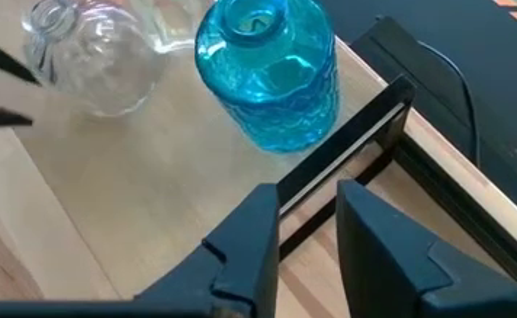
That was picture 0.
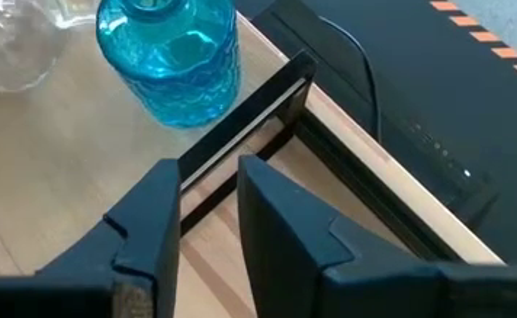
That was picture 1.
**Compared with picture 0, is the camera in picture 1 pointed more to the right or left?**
right

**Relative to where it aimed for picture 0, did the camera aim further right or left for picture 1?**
right

